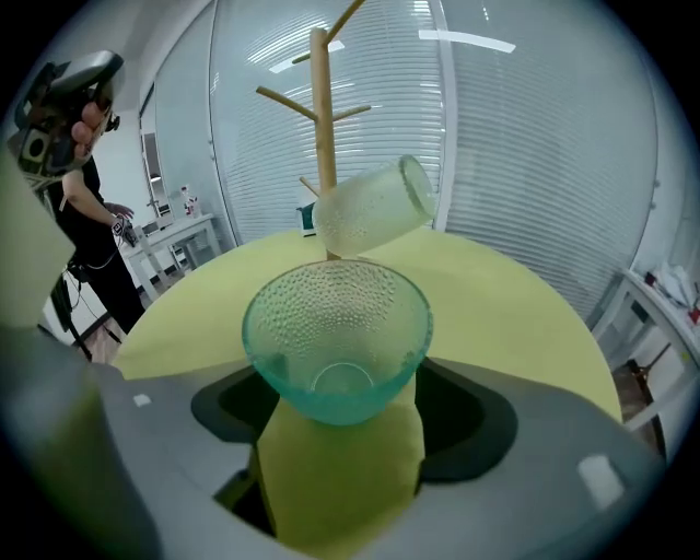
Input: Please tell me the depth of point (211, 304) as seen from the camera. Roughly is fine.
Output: Roughly 0.22m.
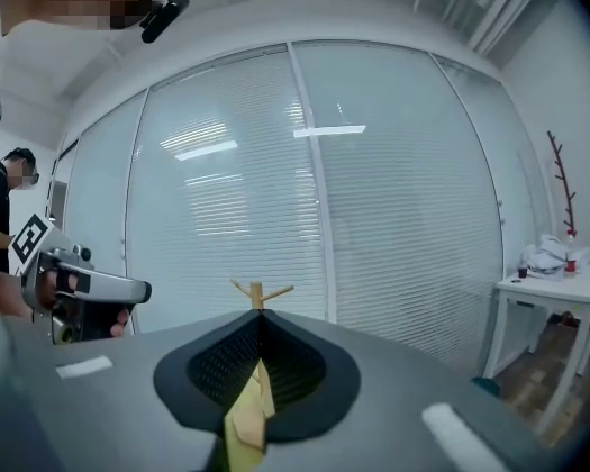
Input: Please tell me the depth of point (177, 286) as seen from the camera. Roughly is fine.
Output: Roughly 0.70m.
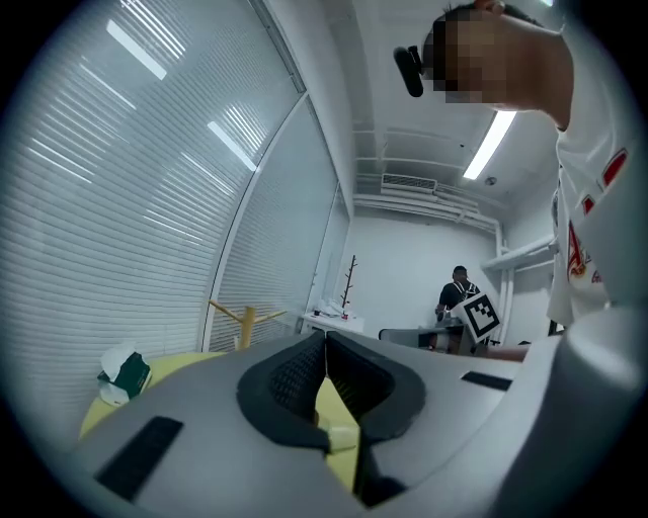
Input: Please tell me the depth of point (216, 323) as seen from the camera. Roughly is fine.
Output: Roughly 0.58m.
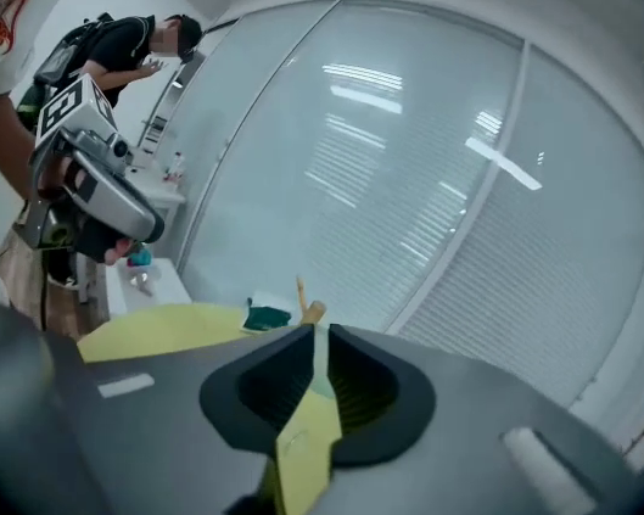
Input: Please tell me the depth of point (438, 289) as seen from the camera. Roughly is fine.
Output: Roughly 0.52m.
